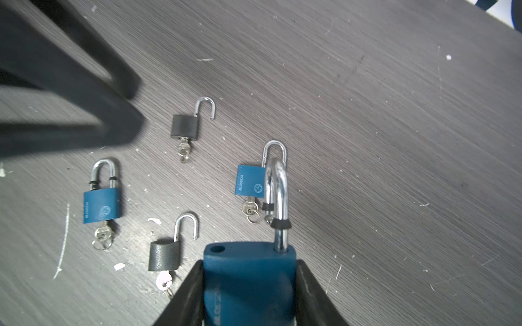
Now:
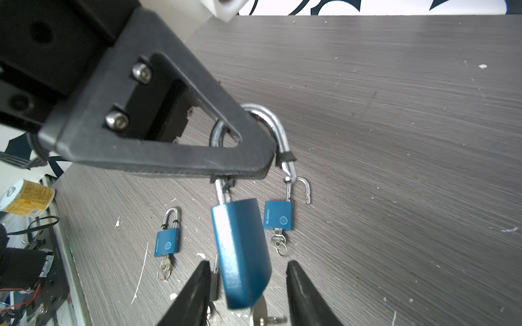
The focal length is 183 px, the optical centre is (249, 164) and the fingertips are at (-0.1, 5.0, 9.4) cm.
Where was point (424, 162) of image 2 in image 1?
[386, 143]
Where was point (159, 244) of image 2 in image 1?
[90, 208]
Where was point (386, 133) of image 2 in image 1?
[363, 107]
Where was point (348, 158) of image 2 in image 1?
[326, 127]
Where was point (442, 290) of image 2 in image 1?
[374, 247]
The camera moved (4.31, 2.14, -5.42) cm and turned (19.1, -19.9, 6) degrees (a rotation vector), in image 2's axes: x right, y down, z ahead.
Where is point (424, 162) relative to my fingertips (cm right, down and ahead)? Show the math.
In image 1: (386, 143)
Lens distortion: small
Corrected for the turn = (386, 143) rotated by (-19.1, 19.9, -6) degrees = (527, 184)
Parallax in x = 527 - 424 = 103 px
Pixels from centre = 527 - 249 = 278 px
Depth = (focal length * move right - pixels from centre * move ahead) / parallax = (183 * 4.31 - 278 * (-5.42)) / 103 = (788.73 - (-1506.76)) / 103 = 2295.49 / 103 = 22.3 cm
Right of the camera: about 21.5 cm
Down from the camera: about -0.2 cm
From the fingertips = (right, down, depth) - fingertips = (21.5, -0.2, 22.3) - (-0.1, 5.0, 9.4) = (21.6, -5.2, 12.9) cm
Between the fingers? no
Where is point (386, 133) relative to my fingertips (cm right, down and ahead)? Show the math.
In image 1: (363, 107)
Lens distortion: small
Corrected for the turn = (363, 107) rotated by (-19.1, 19.9, -6) degrees = (461, 144)
Parallax in x = 461 - 386 = 75 px
Pixels from centre = 461 - 249 = 212 px
Depth = (focal length * move right - pixels from centre * move ahead) / parallax = (183 * 4.31 - 212 * (-5.42)) / 75 = (788.73 - (-1149.04)) / 75 = 1937.77 / 75 = 25.8 cm
Right of the camera: about 19.4 cm
Down from the camera: about -4.2 cm
From the fingertips = (right, down, depth) - fingertips = (19.4, -4.2, 25.8) - (-0.1, 5.0, 9.4) = (19.5, -9.2, 16.4) cm
Between the fingers? no
